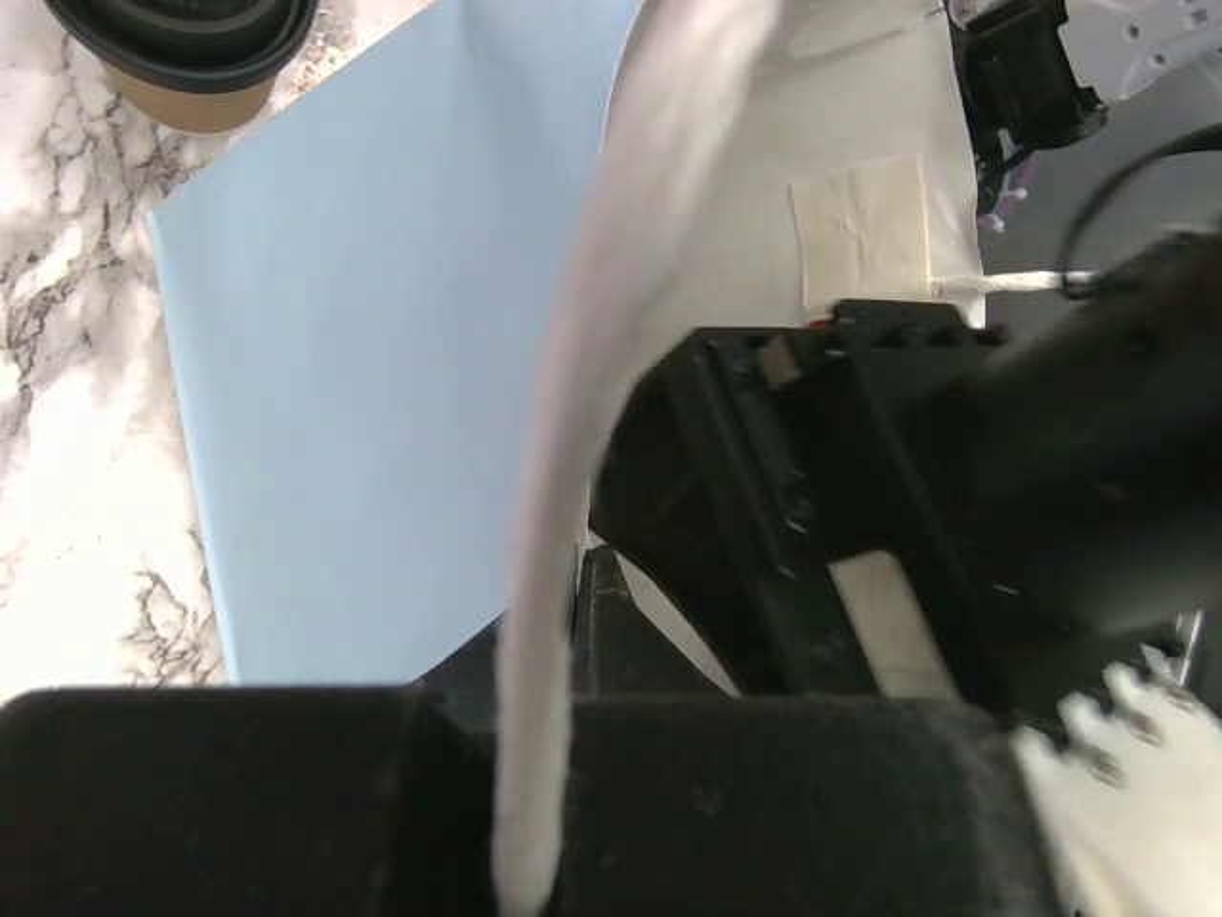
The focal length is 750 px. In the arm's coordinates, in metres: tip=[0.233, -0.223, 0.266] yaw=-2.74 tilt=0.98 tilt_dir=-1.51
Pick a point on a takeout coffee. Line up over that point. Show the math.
Takeout coffee: pixel (197, 65)
Where the gripper would land: (379, 515)
Offset right in the image ≈ -0.077 m
Offset up in the image ≈ 0.158 m
Image right, in the arm's axes = (cos(yaw), sin(yaw)) = (cos(-2.74), sin(-2.74)) = (-0.920, -0.391)
Image up, in the arm's axes = (-sin(yaw), cos(yaw)) = (0.391, -0.920)
Move = offset right × image right + offset up × image up = -0.077 × (-0.920, -0.391) + 0.158 × (0.391, -0.920) = (0.133, -0.115) m
Target = tip + move = (0.233, -0.223) + (0.133, -0.115) = (0.366, -0.338) m
Distance to move = √(0.133² + (-0.115)²) = 0.176 m
Lined up to begin with (within 0.02 m)? 0.176 ≥ 0.02, so no
